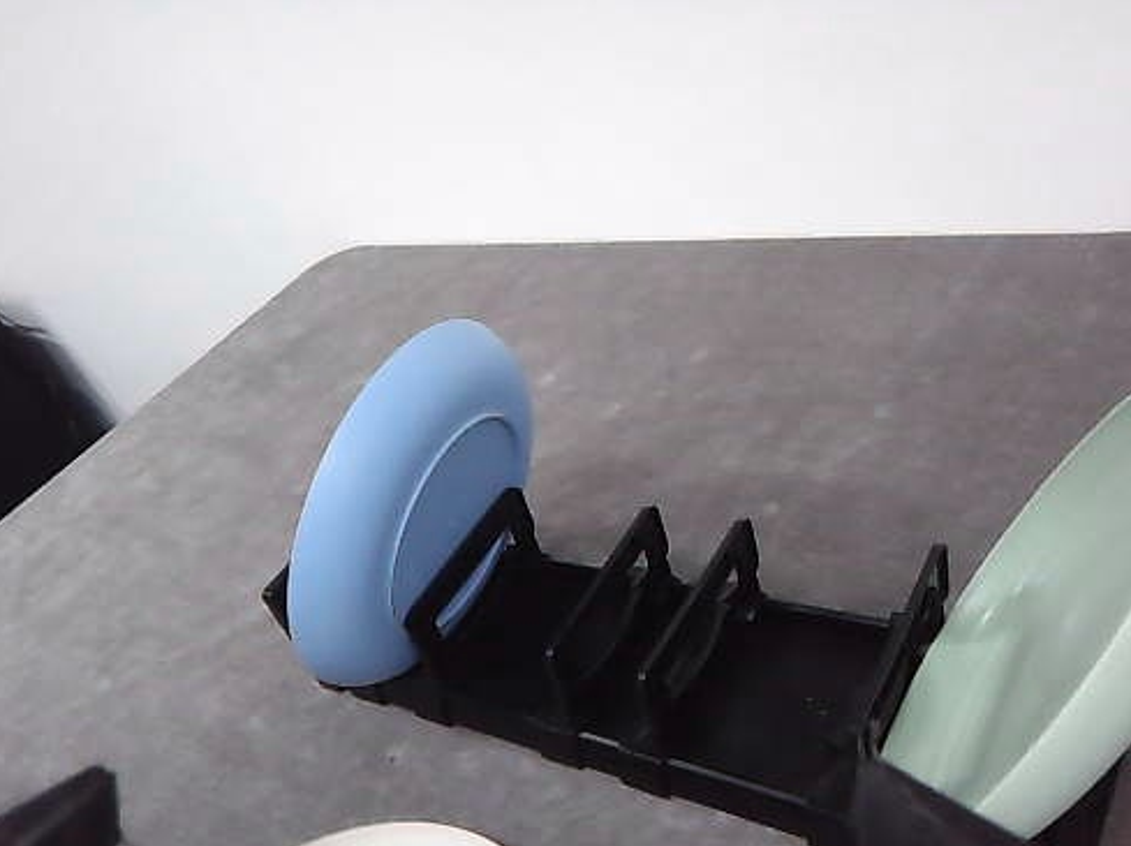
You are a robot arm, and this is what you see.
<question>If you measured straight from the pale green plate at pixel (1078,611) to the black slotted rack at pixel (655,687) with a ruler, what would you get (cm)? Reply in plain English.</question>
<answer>The Euclidean distance from the pale green plate at pixel (1078,611) to the black slotted rack at pixel (655,687) measures 17cm.</answer>
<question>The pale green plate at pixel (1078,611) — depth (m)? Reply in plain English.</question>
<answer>The pale green plate at pixel (1078,611) has a depth from the camera of 0.41m.</answer>
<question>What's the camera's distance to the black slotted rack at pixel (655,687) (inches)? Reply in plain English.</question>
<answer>Relative to the camera, the black slotted rack at pixel (655,687) sits at a depth of 18in.</answer>
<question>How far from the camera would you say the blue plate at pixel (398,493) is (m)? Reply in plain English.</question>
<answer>The blue plate at pixel (398,493) sits 0.47m from the camera.</answer>
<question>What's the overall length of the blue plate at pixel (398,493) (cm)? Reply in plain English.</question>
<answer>The longest measurement of the blue plate at pixel (398,493) is around 18cm.</answer>
